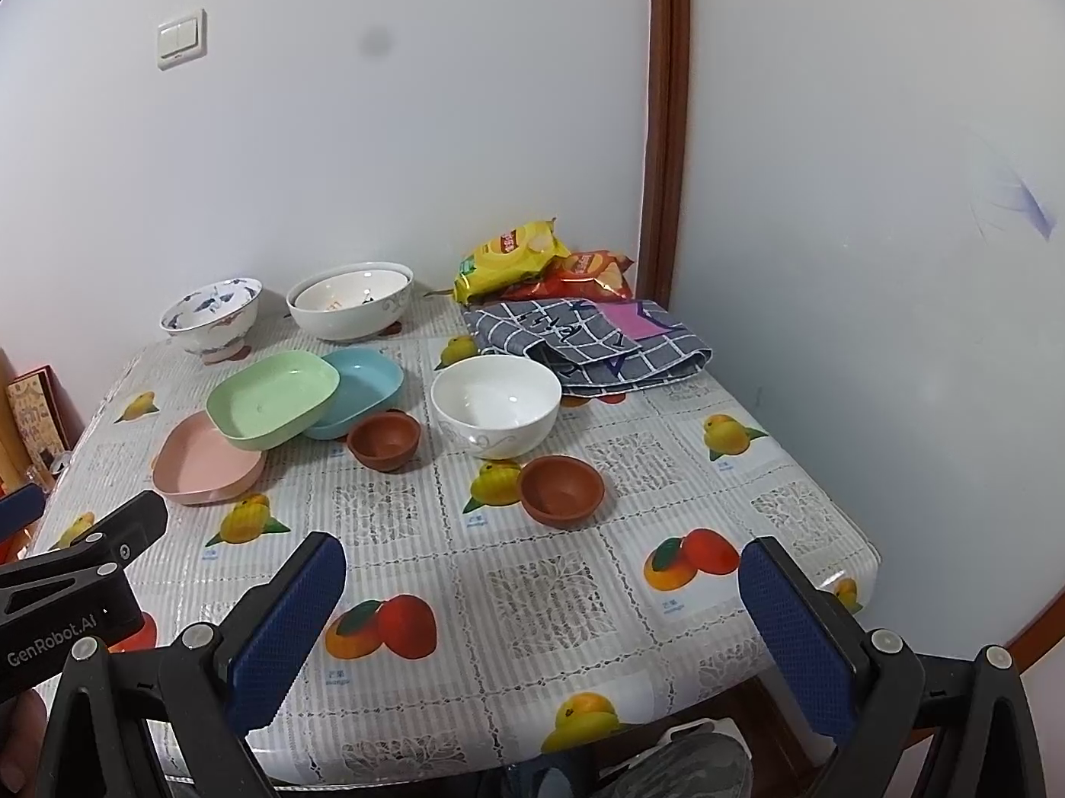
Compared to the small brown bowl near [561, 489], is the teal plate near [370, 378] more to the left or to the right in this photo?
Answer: left
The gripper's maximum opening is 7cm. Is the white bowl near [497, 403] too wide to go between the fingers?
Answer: yep
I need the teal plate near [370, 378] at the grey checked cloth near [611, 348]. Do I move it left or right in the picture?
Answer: right
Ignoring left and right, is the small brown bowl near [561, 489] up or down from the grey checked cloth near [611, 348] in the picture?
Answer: down
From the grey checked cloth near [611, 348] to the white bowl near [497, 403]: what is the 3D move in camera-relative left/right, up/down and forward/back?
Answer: left by 13.0cm; down by 6.7cm; back by 8.8cm
